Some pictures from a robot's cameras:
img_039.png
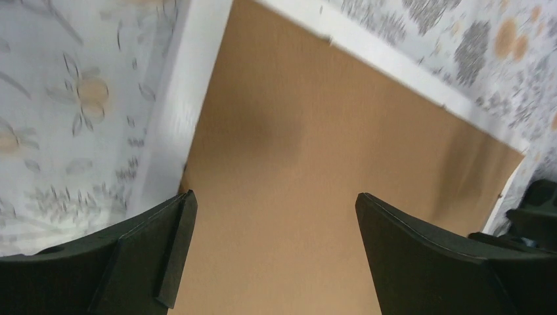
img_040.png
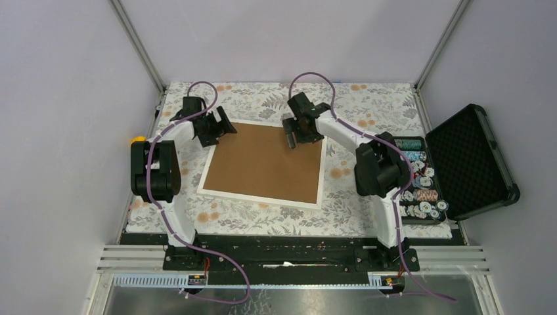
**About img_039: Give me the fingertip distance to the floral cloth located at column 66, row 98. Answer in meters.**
0.111

